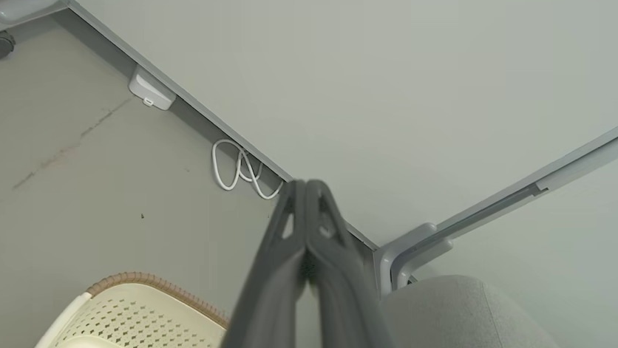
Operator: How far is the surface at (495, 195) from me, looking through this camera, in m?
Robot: I'd say 0.856 m.
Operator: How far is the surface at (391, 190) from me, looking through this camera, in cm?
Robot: 87.9 cm, roughly.
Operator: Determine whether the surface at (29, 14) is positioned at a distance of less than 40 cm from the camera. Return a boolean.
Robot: False
